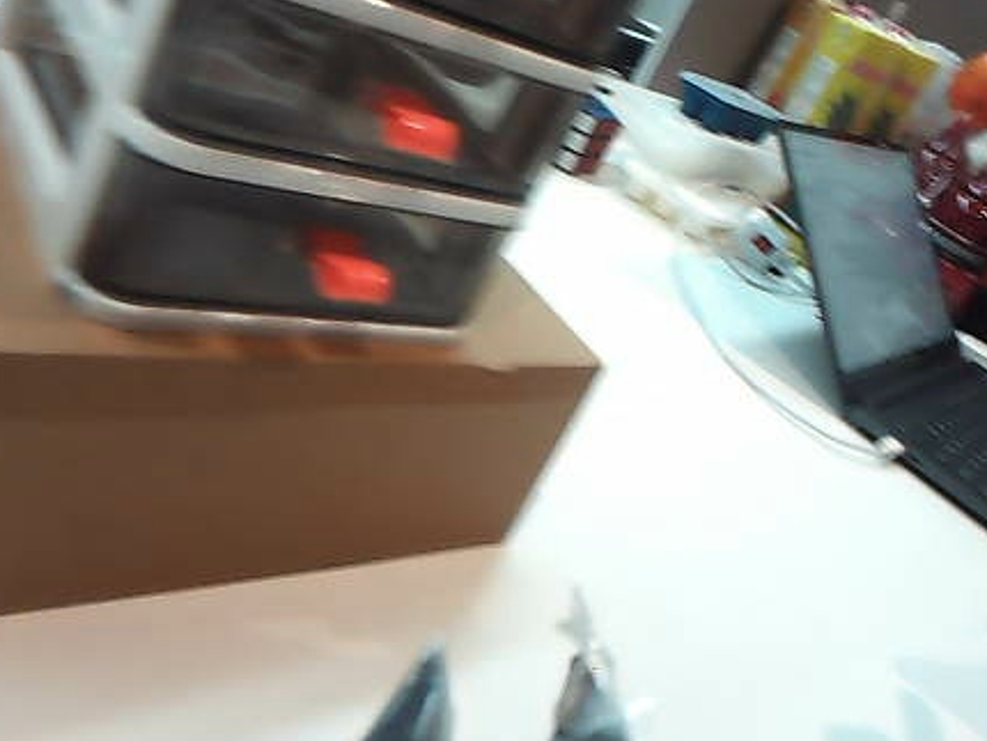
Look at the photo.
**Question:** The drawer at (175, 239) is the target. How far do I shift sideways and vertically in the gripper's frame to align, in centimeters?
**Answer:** The gripper should go 11.1 centimeters left and 4.9 centimeters down.

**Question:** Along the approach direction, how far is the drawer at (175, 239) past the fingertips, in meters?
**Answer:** Estimated 0.187 meters.

